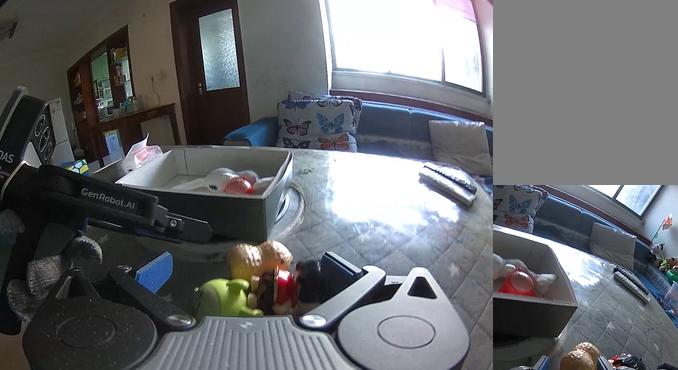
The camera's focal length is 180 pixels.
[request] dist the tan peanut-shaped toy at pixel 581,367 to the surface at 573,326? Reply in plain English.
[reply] Roughly 11.6 cm in a straight line.
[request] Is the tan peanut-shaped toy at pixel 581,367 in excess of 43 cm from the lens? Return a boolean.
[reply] false
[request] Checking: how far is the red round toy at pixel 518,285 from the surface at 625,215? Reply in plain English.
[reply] 279.4 cm or so.
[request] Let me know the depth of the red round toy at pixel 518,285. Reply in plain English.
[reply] 24.7 cm, roughly.
